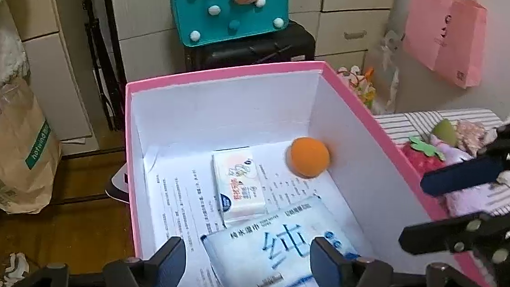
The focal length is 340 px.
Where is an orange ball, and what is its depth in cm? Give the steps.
Position in the image: (307, 153)
Edges: (289, 151), (329, 164)
Apparent size = sqrt((329 - 289)**2 + (164 - 151)**2) = 42 px
True size ~ 4.6 cm
Distance from the camera = focal length * true size / apparent size = 340 * 4.6 / 42 = 37.2 cm
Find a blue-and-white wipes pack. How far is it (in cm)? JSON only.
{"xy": [259, 258], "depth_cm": 28.3}
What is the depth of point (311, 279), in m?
0.285
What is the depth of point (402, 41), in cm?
115.2
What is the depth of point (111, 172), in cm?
122.3
